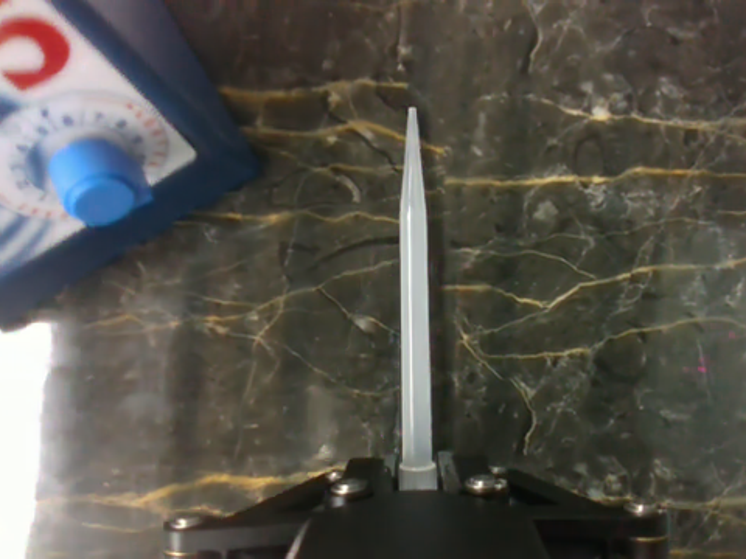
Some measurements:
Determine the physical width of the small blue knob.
2.2 centimeters
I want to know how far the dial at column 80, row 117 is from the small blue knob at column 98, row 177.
1.7 centimeters
